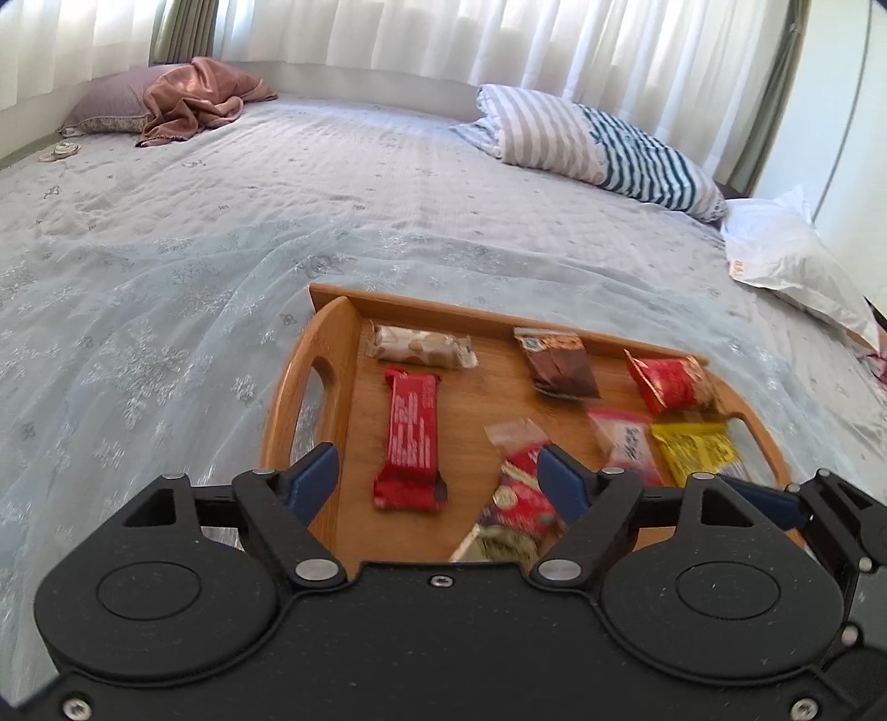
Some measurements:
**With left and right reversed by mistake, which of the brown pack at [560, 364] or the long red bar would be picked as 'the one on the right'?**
the long red bar

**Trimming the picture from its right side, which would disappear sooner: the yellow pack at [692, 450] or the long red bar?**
the yellow pack

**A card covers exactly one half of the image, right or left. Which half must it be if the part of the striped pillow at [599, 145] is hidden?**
right

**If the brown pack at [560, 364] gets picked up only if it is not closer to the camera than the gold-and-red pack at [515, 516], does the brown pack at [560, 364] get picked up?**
yes

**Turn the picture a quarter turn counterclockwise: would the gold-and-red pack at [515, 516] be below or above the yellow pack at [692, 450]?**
below

